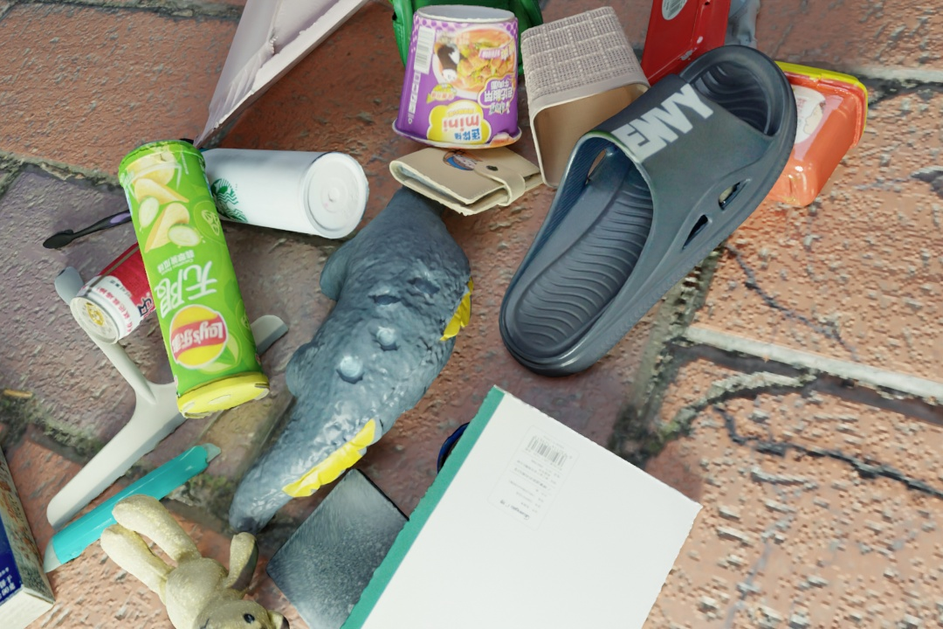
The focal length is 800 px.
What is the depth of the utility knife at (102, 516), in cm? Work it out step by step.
Edges: (43, 561), (214, 445)
True size across the view ≈ 16.1 cm
Size in the image = √((214 - 43)² + (561 - 445)²) = 207 px
Depth = focal length · true size / size in the image = 800 · 16.1 / 207 = 62.2 cm
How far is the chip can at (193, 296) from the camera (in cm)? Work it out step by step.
Edges: (151, 142), (230, 409)
True size across the view ≈ 22.3 cm
Size in the image = √((230 - 151)² + (409 - 142)²) = 278 px
Depth = focal length · true size / size in the image = 800 · 22.3 / 278 = 64.2 cm
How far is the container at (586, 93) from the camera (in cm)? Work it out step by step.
Edges: (522, 34), (563, 174)
True size across the view ≈ 11.8 cm
Size in the image = √((563 - 522)² + (174 - 34)²) = 146 px
Depth = focal length · true size / size in the image = 800 · 11.8 / 146 = 64.7 cm
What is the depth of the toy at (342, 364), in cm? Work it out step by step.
Edges: (422, 197), (254, 534)
True size across the view ≈ 28.4 cm
Size in the image = √((422 - 254)² + (534 - 197)²) = 377 px
Depth = focal length · true size / size in the image = 800 · 28.4 / 377 = 60.3 cm
